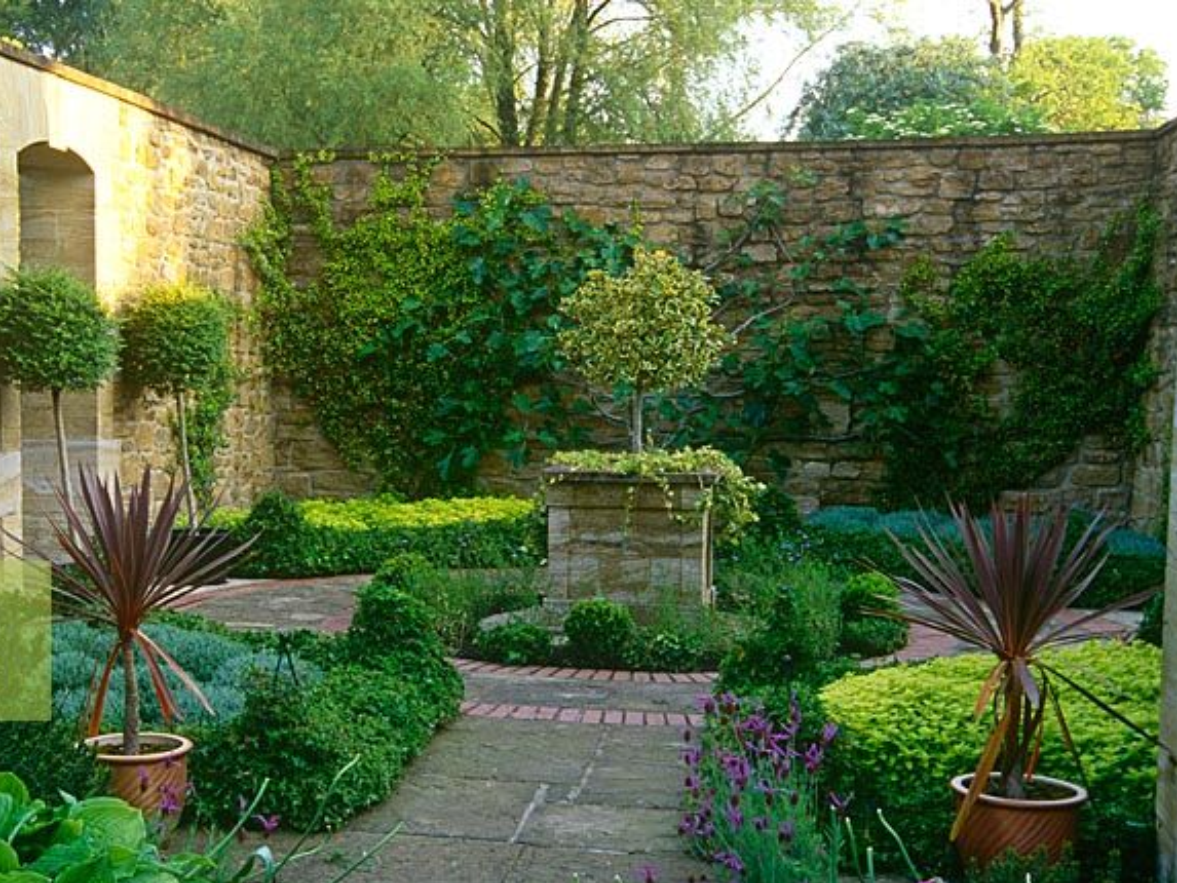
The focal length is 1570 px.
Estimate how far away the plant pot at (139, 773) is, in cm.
413.3
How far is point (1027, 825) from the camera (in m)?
3.74
